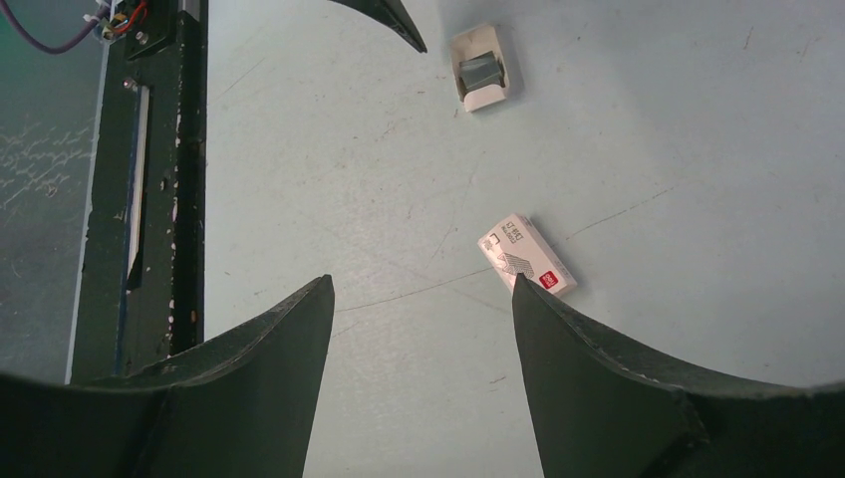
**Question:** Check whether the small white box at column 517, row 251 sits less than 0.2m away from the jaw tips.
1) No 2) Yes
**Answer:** 2)

